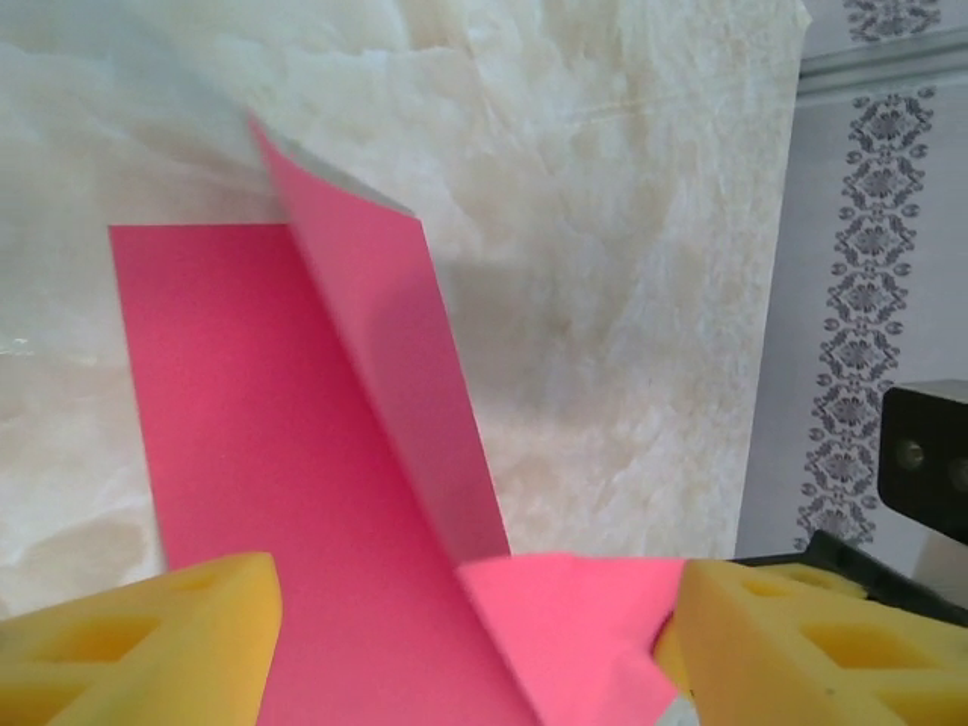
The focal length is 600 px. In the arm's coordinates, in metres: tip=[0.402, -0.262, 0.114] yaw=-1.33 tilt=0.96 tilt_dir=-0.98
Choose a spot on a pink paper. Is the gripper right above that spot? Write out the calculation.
Pink paper: at (269, 457)
Going straight down, the gripper lands at: (179, 464)
Error right in the image ≈ 0.026 m
Error up in the image ≈ -0.004 m
Image right, in the arm's axes = (cos(yaw), sin(yaw)) = (cos(-1.33), sin(-1.33)) = (0.238, -0.971)
Image up, in the arm's axes = (-sin(yaw), cos(yaw)) = (0.971, 0.238)
Move = error right × image right + error up × image up = 0.026 × (0.238, -0.971) + (-0.004) × (0.971, 0.238) = (0.002, -0.026) m
Target = tip + move = (0.402, -0.262) + (0.002, -0.026) = (0.404, -0.288) m
Distance to move = √(0.002² + (-0.026)²) = 0.026 m
Lined up (within 0.02 m)? 0.026 ≥ 0.02, so no
